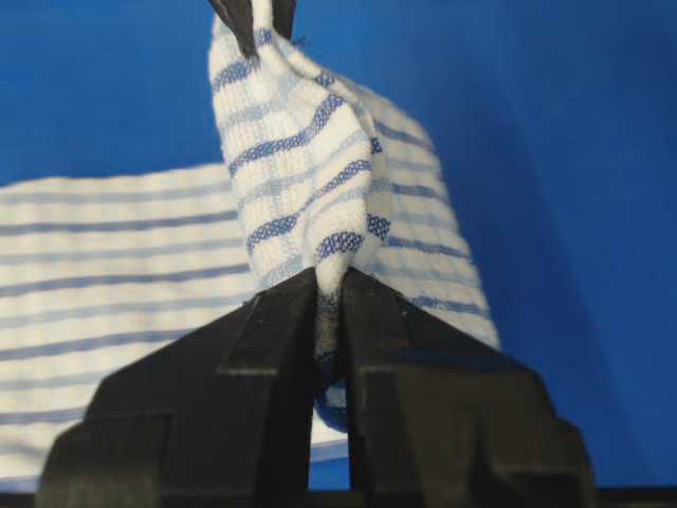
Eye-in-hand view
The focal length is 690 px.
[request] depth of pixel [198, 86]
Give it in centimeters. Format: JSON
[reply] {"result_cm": 32.6}
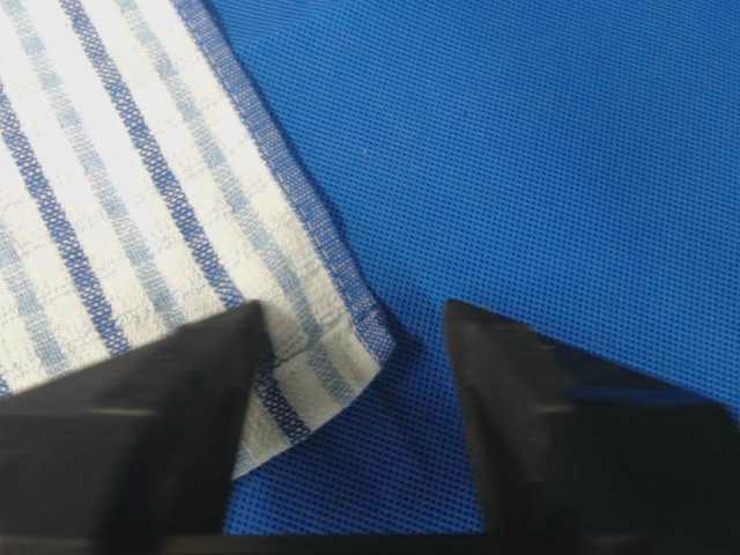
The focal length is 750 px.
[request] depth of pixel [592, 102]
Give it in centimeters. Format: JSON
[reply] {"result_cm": 18.0}
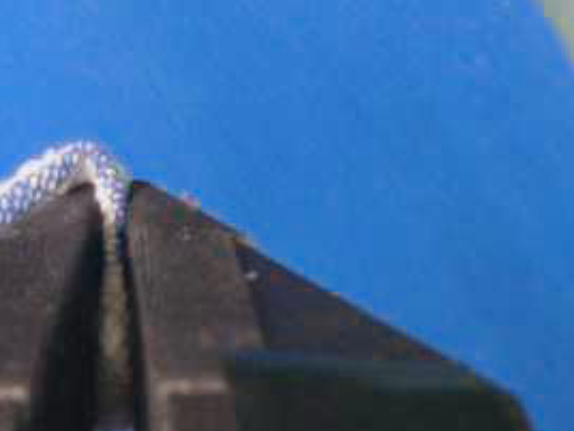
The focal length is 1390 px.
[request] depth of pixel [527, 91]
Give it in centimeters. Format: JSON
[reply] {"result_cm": 29.9}
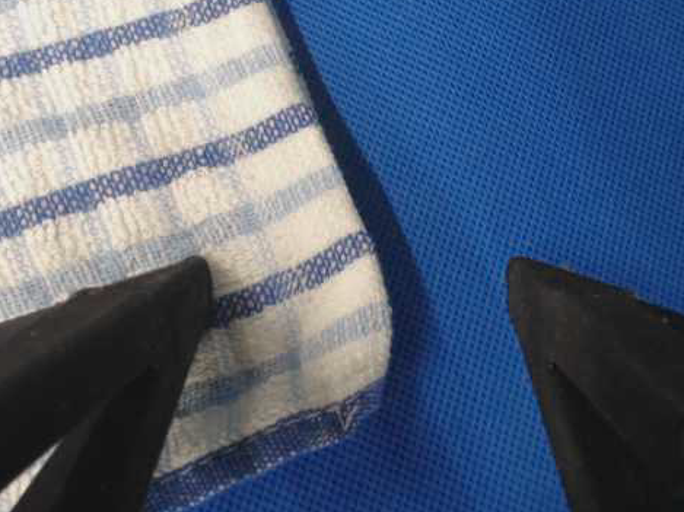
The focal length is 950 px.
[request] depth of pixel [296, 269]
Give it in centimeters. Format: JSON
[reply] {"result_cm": 15.1}
